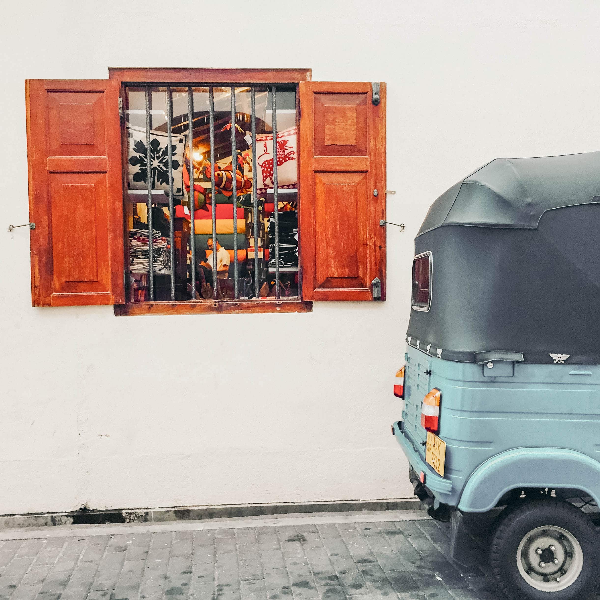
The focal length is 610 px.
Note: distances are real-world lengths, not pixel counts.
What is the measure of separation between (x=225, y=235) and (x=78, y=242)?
113 cm

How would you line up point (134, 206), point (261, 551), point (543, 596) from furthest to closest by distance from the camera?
1. point (134, 206)
2. point (261, 551)
3. point (543, 596)

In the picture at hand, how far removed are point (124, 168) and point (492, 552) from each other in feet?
12.2

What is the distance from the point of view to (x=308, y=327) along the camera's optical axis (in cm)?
488

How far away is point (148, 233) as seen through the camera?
4930 mm

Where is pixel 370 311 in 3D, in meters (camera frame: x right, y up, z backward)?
(0.57, -0.09, -4.92)

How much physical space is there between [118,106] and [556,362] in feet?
11.8

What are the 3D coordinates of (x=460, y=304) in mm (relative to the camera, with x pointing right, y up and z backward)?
(878, -23, -3342)

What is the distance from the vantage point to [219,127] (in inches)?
197

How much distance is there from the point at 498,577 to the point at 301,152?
3.24 metres

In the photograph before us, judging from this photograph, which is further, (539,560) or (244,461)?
(244,461)

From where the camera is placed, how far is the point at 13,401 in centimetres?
469

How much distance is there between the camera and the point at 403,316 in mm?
4938

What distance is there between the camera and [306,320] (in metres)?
4.88

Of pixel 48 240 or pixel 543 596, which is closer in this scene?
pixel 543 596

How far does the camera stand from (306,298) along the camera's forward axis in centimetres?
484

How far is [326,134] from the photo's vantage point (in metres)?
4.83

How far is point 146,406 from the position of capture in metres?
4.77

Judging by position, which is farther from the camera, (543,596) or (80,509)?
(80,509)

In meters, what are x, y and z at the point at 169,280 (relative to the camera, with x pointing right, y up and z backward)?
(-1.06, 0.16, -4.96)

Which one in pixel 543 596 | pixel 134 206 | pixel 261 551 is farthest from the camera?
pixel 134 206

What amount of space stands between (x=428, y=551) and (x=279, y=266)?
2.41 meters

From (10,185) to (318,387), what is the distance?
111 inches
